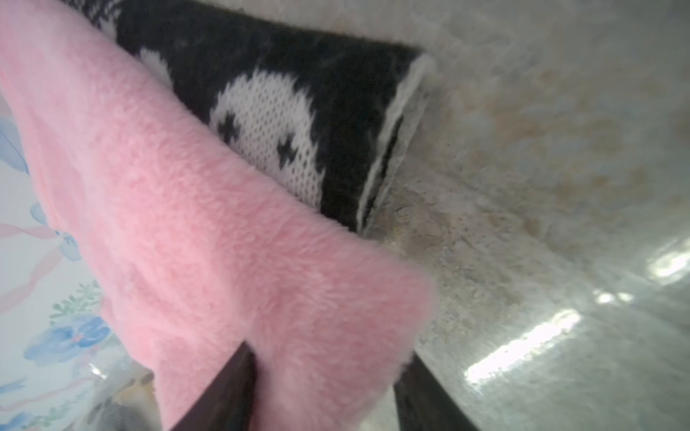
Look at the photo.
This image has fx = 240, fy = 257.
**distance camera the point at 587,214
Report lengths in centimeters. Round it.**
8

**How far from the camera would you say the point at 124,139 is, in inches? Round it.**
4

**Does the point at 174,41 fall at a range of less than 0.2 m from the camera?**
Yes.

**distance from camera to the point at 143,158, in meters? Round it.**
0.09

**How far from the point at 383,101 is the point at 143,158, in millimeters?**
93

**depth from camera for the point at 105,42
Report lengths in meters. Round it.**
0.12

